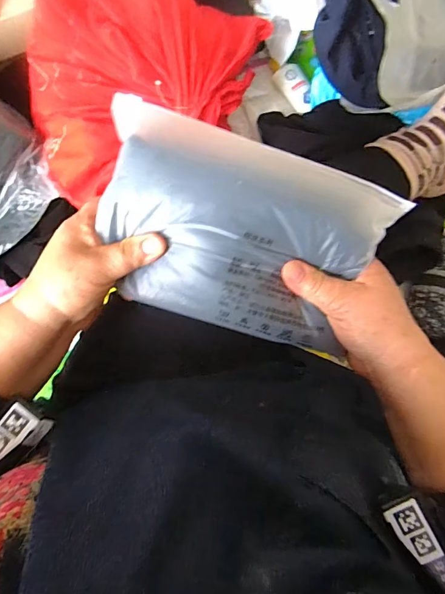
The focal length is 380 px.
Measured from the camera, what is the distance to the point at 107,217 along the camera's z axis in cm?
30.9

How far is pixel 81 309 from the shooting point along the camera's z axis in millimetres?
308

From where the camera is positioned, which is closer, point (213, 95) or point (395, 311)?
point (395, 311)

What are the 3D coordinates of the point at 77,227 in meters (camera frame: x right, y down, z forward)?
(-0.120, -0.058, 0.312)

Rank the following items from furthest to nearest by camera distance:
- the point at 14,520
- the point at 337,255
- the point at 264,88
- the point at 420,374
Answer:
1. the point at 264,88
2. the point at 337,255
3. the point at 420,374
4. the point at 14,520

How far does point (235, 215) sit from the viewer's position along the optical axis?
0.296 meters

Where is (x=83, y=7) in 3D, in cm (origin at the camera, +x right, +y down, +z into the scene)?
(-15.1, -31.3, 40.9)

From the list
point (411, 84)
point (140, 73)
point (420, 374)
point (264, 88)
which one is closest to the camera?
point (420, 374)

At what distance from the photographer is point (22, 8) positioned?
1.424 ft

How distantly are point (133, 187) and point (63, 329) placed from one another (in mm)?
128

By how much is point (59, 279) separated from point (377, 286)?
249mm

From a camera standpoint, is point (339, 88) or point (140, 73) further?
point (339, 88)

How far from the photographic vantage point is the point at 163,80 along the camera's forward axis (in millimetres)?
427

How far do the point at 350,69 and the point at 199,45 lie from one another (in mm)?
189

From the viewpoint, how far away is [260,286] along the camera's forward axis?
31.2 cm

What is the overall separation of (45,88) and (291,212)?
1.063 ft

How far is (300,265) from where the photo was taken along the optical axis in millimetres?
311

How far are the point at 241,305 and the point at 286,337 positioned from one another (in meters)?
0.047

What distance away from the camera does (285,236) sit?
0.994 feet

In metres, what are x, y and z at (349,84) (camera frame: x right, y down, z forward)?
(0.159, -0.266, 0.476)

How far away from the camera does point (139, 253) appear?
0.307 meters

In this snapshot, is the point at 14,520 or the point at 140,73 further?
the point at 140,73

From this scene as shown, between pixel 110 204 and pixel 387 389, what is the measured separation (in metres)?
0.264
